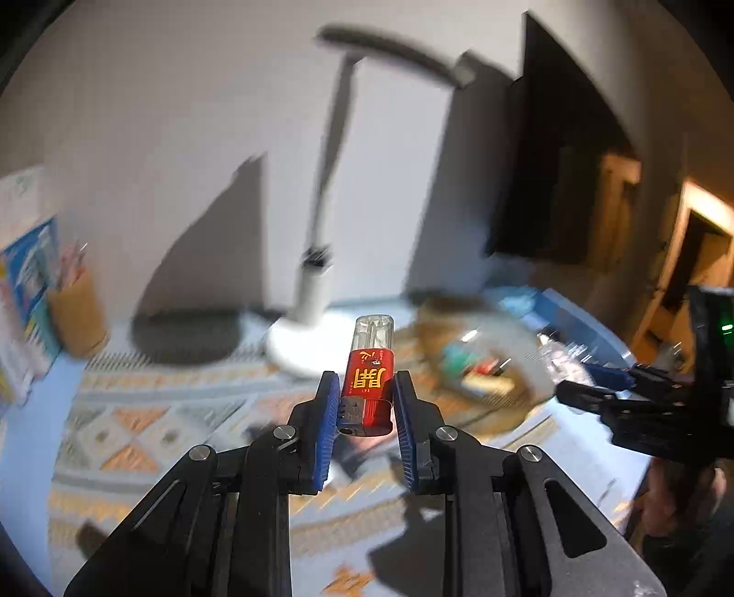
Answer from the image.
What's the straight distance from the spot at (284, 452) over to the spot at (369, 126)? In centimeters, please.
Approx. 44.9 centimeters.
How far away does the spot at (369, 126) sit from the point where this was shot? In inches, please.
Approx. 15.0 inches.
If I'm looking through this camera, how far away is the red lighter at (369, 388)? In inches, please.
Approx. 4.8 inches.
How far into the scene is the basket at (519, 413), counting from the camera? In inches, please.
Approx. 14.0 inches.
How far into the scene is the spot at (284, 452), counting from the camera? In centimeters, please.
Approx. 7.4 centimeters.
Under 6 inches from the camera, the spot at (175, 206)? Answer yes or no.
No.
